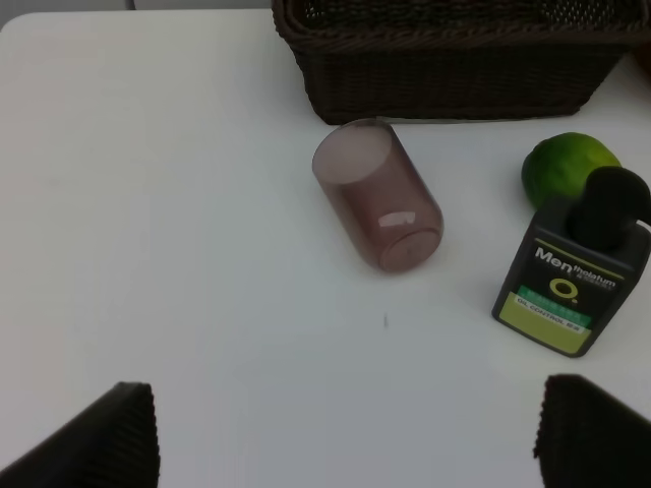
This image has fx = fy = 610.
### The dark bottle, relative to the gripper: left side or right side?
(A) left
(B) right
(B) right

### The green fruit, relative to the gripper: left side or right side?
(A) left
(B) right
(B) right

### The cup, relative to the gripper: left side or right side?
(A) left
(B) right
(B) right

